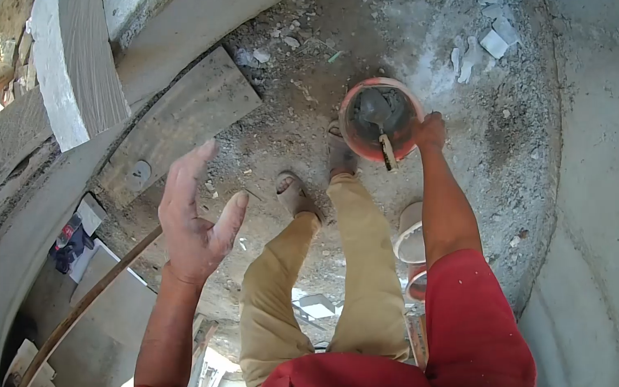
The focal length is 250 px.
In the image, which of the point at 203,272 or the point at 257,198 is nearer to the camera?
the point at 203,272

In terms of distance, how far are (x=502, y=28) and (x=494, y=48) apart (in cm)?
8.5

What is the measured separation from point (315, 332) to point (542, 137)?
1.851 m

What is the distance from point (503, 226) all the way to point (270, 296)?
1161mm

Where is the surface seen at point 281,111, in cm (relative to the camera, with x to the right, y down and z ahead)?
(-9.5, -27.2, 80.9)

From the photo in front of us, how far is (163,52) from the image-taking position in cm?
34.4

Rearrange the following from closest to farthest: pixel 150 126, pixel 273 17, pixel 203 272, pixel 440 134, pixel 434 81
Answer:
1. pixel 203 272
2. pixel 440 134
3. pixel 273 17
4. pixel 434 81
5. pixel 150 126

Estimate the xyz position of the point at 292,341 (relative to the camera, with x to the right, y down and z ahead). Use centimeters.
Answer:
(-4.7, 35.5, 53.1)

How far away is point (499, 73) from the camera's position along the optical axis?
604 millimetres

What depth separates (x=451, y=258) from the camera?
0.848ft

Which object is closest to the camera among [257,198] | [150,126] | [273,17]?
[273,17]

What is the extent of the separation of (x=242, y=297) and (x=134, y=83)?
53.3 cm

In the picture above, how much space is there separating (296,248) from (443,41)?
80.9 cm

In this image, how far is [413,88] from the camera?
70.3 centimetres

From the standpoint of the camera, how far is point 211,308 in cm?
168.1

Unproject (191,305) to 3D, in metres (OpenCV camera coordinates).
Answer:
(-0.145, 0.136, 0.262)

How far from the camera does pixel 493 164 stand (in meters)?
0.816

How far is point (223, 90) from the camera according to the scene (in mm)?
737

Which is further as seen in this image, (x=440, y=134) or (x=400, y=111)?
(x=400, y=111)

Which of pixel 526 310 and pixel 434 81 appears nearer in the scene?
pixel 434 81

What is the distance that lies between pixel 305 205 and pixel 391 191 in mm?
331

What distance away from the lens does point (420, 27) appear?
59.3 cm

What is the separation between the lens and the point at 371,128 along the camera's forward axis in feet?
2.570
